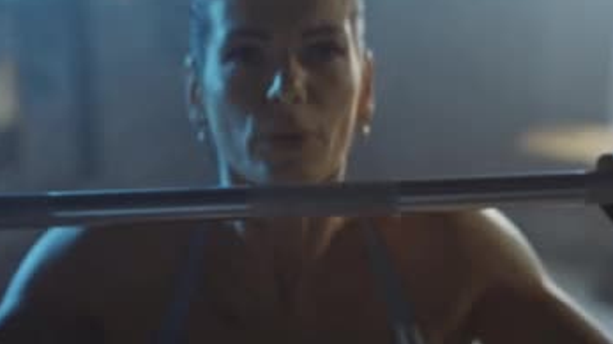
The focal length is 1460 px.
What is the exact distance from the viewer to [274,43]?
1328mm

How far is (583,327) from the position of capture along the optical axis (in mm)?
1355

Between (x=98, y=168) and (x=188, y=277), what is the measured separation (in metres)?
2.65

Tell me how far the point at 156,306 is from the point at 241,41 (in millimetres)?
259

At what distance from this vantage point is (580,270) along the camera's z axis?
403 centimetres

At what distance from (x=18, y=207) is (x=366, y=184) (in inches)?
11.0

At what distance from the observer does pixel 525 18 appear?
4.17 meters

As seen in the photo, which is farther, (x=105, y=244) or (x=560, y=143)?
(x=560, y=143)

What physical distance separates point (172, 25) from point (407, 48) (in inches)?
28.5

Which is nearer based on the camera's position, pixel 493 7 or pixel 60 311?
pixel 60 311

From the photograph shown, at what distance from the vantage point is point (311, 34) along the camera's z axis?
1.34 m

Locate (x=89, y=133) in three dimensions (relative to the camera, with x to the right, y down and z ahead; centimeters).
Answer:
(-59, -10, 394)

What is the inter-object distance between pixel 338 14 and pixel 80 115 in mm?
2619

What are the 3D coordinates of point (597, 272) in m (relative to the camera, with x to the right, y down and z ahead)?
(0.79, 0.27, 4.00)

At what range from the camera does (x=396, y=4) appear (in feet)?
14.2

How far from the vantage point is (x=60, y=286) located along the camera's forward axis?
1.36 metres

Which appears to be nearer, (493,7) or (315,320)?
(315,320)

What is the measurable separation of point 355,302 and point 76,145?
2628 mm

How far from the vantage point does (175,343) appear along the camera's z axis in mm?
1310

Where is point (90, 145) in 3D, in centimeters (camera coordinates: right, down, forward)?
(-58, -7, 395)

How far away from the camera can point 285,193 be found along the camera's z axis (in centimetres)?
117
